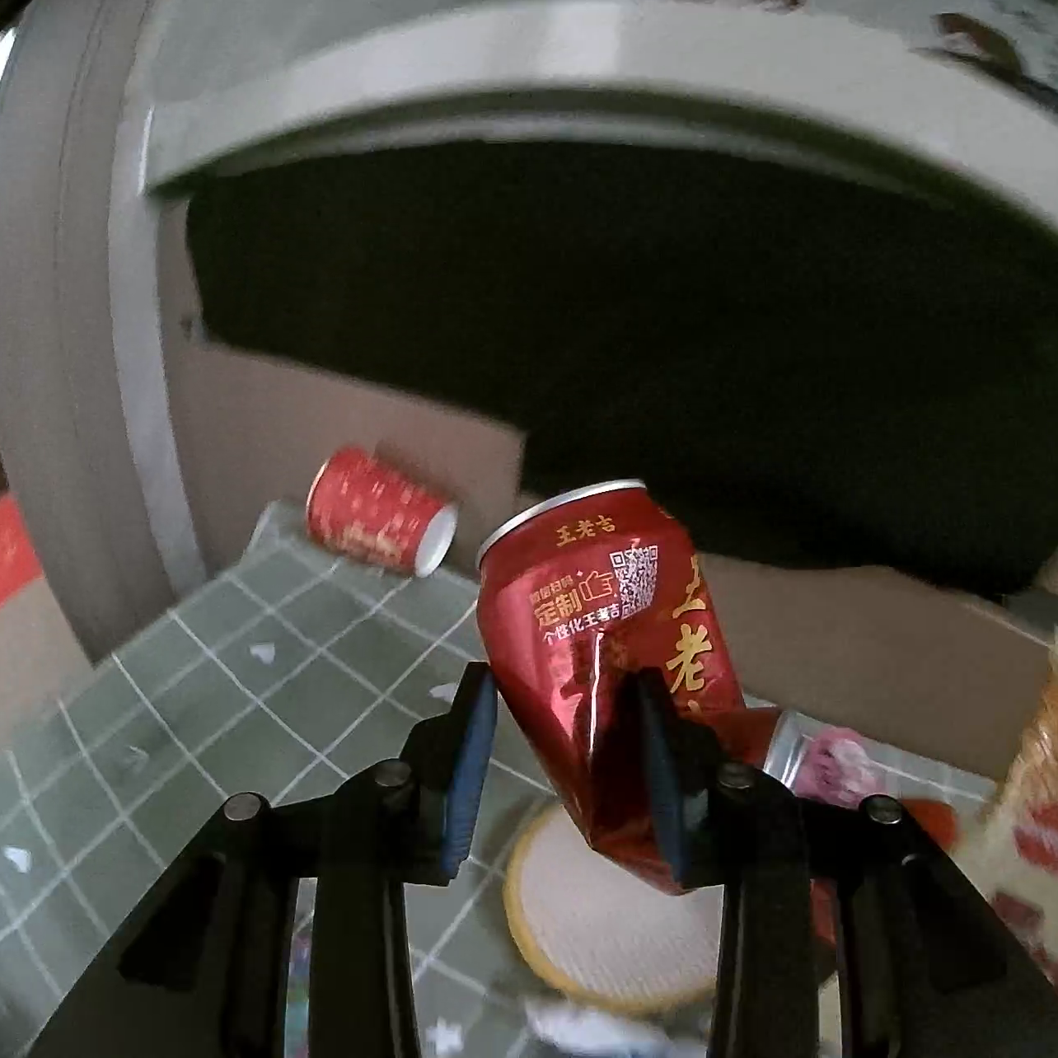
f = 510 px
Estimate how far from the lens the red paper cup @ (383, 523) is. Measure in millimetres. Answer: Roughly 299 mm.
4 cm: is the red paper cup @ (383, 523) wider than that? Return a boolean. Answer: true
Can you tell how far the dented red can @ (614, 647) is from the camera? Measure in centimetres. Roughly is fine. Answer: Close to 11 cm.
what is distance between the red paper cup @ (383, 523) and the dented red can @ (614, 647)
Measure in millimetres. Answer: It's about 226 mm.
